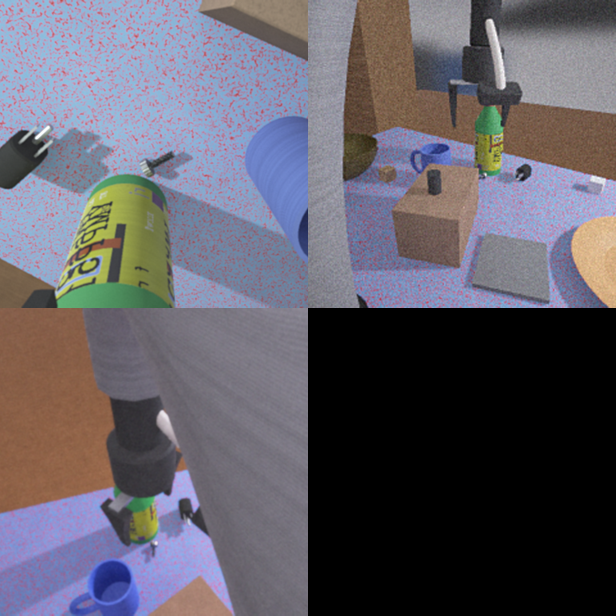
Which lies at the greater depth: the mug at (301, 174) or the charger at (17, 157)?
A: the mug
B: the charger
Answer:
B
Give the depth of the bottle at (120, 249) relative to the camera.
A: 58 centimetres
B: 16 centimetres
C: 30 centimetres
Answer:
B
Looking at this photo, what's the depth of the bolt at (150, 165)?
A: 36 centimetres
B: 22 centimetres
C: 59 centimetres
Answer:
B
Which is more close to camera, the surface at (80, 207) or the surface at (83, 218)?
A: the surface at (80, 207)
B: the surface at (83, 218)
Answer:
B
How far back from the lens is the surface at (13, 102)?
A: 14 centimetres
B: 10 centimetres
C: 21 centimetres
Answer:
C
